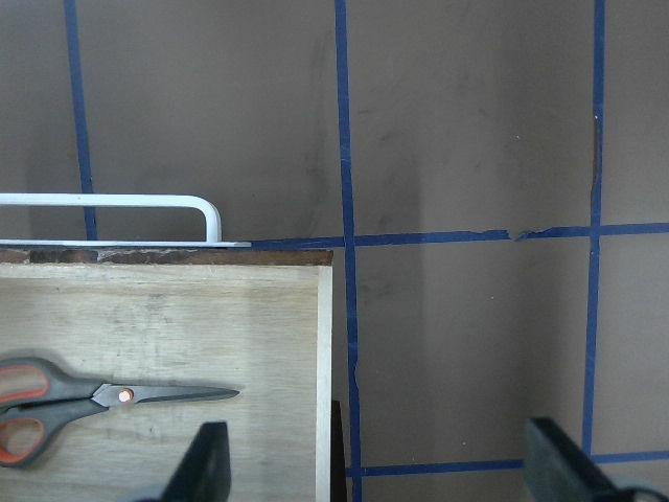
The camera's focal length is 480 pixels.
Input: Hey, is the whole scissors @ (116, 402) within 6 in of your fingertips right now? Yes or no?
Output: no
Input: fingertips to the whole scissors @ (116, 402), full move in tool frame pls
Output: left: 6.9 in; down: 2.8 in; forward: 7.5 in
